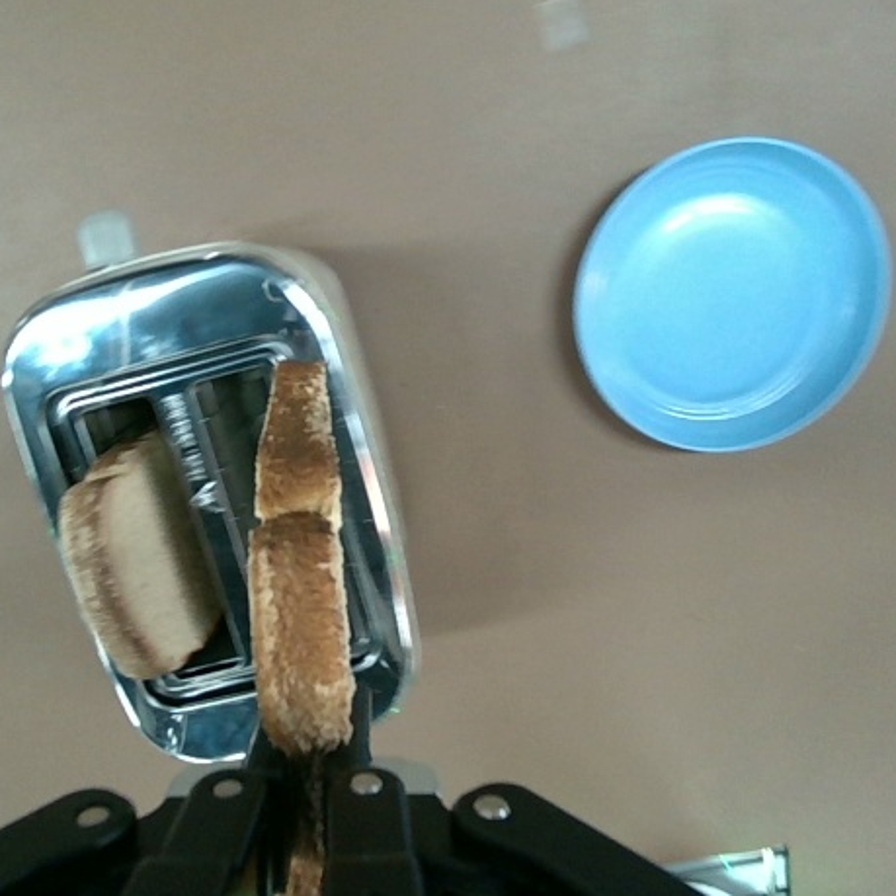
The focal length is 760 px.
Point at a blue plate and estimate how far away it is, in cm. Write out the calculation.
Pixel: (734, 282)
Edges: (576, 294), (889, 294)
Span in the image = 889 - 576 = 313 px
Actual span: about 20.0 cm
Depth = focal length * actual span / span in the image = 760 * 20.0 / 313 = 48.6 cm
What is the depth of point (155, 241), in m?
0.487
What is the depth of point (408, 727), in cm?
58.0
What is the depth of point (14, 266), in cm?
49.0
